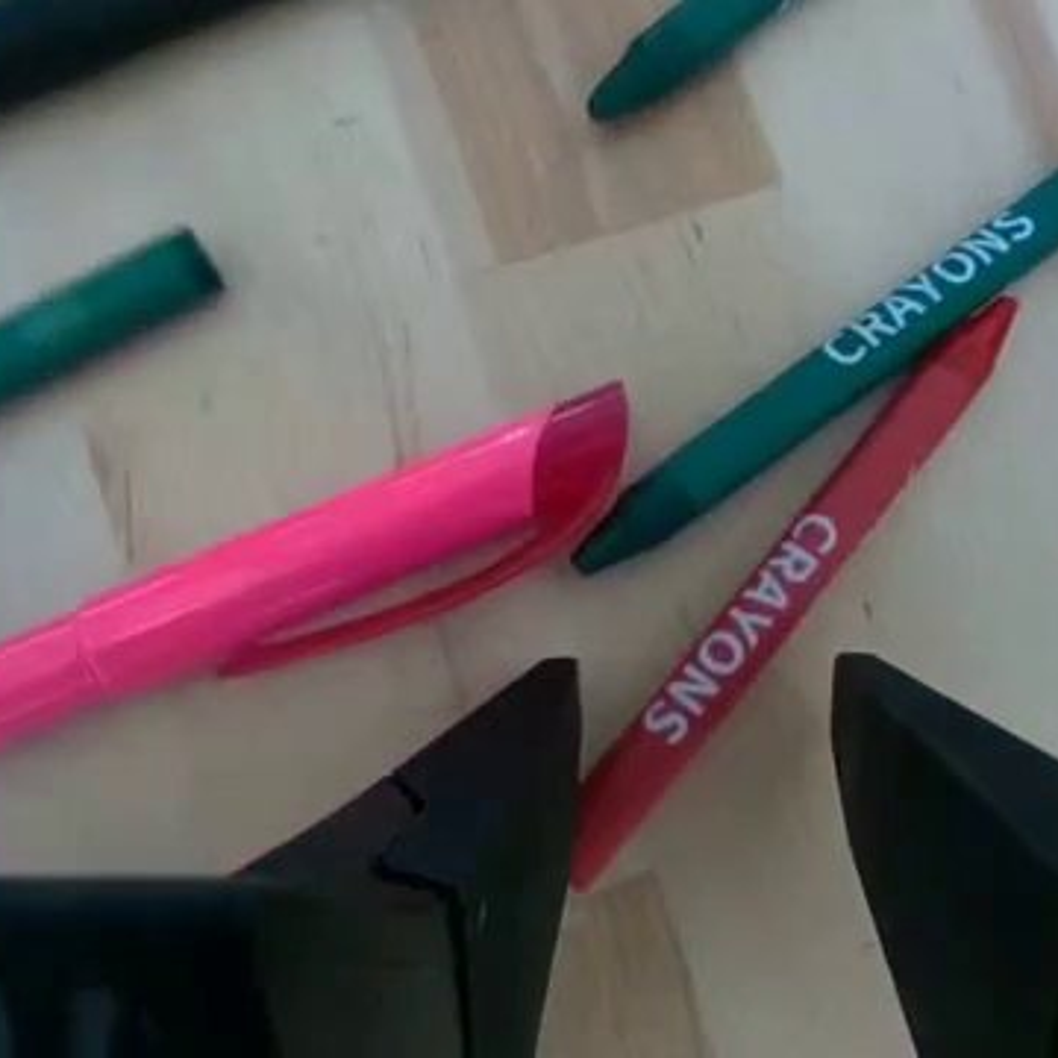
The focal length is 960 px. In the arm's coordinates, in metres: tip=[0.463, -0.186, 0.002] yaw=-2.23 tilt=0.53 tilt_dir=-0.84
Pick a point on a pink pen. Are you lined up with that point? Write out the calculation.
Pink pen: at (151, 662)
Where the gripper would land: (711, 704)
Offset right in the picture: about -0.061 m
Offset up in the picture: about 0.003 m
Picture right, in the arm's axes = (cos(yaw), sin(yaw)) = (cos(-2.23), sin(-2.23)) = (-0.612, -0.790)
Picture up, in the arm's axes = (-sin(yaw), cos(yaw)) = (0.790, -0.612)
Move = offset right * picture right + offset up * picture up = -0.061 * (-0.612, -0.790) + 0.003 * (0.790, -0.612) = (0.040, 0.046) m
Goal = tip + move = (0.463, -0.186) + (0.040, 0.046) = (0.503, -0.140) m
Length of the move = sqrt(0.040^2 + 0.046^2) = 0.061 m
Lined up (within 0.02 m)? 0.061 >= 0.02, so no
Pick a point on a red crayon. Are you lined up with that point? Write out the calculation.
Red crayon: at (792, 598)
Where the gripper would land: (711, 704)
Offset right in the picture: about 0.009 m
Offset up in the picture: about 0.012 m
Picture right, in the arm's axes = (cos(yaw), sin(yaw)) = (cos(-2.23), sin(-2.23)) = (-0.612, -0.790)
Picture up, in the arm's axes = (-sin(yaw), cos(yaw)) = (0.790, -0.612)
Move = offset right * picture right + offset up * picture up = 0.009 * (-0.612, -0.790) + 0.012 * (0.790, -0.612) = (0.004, -0.014) m
Goal = tip + move = (0.463, -0.186) + (0.004, -0.014) = (0.467, -0.200) m
Length of the move = sqrt(0.004^2 + (-0.014)^2) = 0.015 m
Lined up (within 0.02 m)? 0.015 < 0.02, so yes
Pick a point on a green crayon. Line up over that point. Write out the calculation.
Green crayon: at (874, 342)
Where the gripper would land: (711, 704)
Offset right in the picture: about 0.019 m
Offset up in the picture: about 0.043 m
Picture right, in the arm's axes = (cos(yaw), sin(yaw)) = (cos(-2.23), sin(-2.23)) = (-0.612, -0.790)
Picture up, in the arm's axes = (-sin(yaw), cos(yaw)) = (0.790, -0.612)
Move = offset right * picture right + offset up * picture up = 0.019 * (-0.612, -0.790) + 0.043 * (0.790, -0.612) = (0.022, -0.041) m
Goal = tip + move = (0.463, -0.186) + (0.022, -0.041) = (0.485, -0.227) m
Length of the move = sqrt(0.022^2 + (-0.041)^2) = 0.047 m
Lined up to begin with (within 0.02 m)? 0.047 >= 0.02, so no
